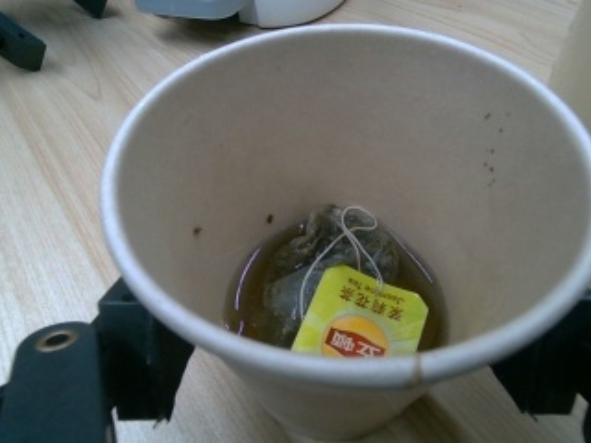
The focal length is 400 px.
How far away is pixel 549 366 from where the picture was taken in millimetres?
68

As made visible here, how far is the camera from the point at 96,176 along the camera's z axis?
180mm

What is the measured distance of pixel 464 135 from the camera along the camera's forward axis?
3.29 inches

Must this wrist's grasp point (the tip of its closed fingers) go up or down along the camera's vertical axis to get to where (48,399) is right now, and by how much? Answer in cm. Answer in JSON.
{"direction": "down", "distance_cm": 1.7}

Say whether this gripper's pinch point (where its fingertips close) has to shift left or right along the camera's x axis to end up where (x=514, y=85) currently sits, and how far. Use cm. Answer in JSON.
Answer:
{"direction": "right", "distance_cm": 3.1}

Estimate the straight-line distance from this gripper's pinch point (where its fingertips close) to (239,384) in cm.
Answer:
4.9

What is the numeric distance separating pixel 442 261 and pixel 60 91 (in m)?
0.231

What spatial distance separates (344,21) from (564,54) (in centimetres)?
18.0

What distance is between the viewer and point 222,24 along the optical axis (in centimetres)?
27.2

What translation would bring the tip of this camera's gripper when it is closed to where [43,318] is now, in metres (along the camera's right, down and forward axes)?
(-0.094, 0.027, 0.023)

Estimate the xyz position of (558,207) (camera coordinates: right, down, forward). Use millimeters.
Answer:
(41, -2, 63)

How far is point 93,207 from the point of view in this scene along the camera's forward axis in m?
0.168

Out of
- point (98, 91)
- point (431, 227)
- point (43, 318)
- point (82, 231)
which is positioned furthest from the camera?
point (98, 91)

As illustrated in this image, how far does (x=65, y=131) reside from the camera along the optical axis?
0.665 feet

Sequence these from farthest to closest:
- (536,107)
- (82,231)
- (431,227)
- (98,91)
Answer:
(98,91)
(82,231)
(431,227)
(536,107)

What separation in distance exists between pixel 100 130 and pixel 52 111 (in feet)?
0.122

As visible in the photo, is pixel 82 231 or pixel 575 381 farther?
pixel 82 231

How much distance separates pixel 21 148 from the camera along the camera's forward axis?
196 mm

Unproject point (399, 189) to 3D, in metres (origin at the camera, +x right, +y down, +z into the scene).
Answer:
(0.027, -0.008, 0.103)

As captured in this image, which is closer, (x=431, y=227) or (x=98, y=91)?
(x=431, y=227)

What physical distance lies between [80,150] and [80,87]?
0.060 meters

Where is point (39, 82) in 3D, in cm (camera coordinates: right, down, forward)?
(-15.2, -8.3, 23.6)

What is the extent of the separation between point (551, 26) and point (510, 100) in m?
0.238

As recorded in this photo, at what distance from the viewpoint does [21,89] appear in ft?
0.761

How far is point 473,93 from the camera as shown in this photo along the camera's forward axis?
79 millimetres

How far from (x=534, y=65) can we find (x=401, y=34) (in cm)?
18.6

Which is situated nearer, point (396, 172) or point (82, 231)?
point (396, 172)
